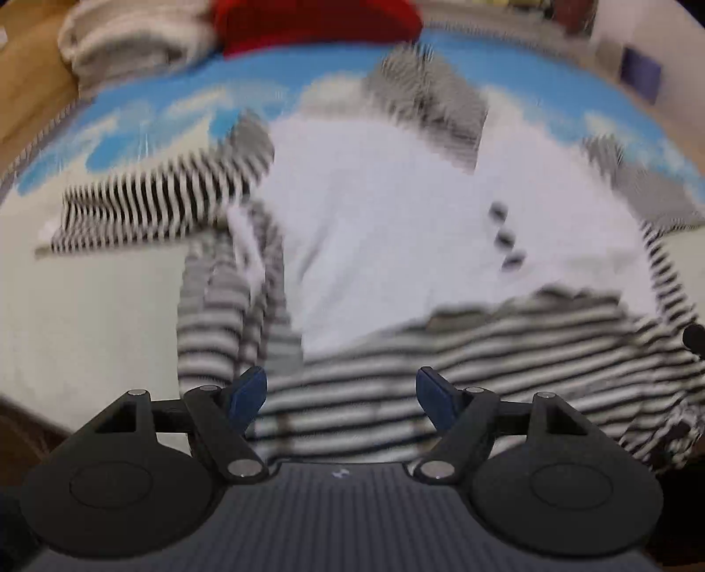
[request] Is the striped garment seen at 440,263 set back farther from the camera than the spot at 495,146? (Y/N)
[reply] N
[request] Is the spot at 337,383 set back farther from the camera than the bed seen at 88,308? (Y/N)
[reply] N
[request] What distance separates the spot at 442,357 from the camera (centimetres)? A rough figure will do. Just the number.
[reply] 21
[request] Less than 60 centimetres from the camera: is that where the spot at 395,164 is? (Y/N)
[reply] Y
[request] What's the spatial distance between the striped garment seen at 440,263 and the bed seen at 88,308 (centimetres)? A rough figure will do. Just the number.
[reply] 34
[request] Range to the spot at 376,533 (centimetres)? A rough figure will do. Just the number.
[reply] 4
